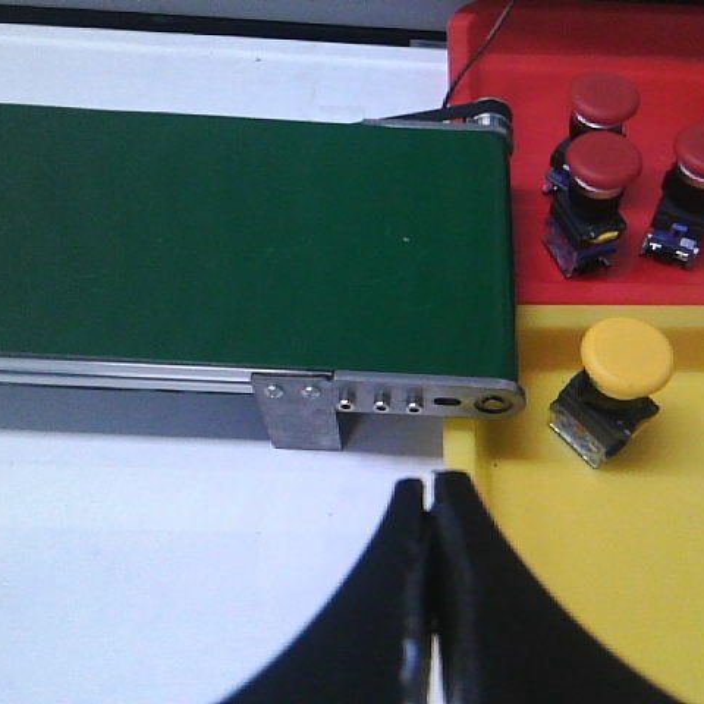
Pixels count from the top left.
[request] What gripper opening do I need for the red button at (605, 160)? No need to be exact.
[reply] I'd say 4 cm.
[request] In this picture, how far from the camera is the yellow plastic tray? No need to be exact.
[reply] It's roughly 33 cm from the lens.
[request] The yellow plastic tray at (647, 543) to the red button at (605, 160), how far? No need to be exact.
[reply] 18 cm or so.
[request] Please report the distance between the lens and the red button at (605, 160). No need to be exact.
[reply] Somewhere near 36 cm.
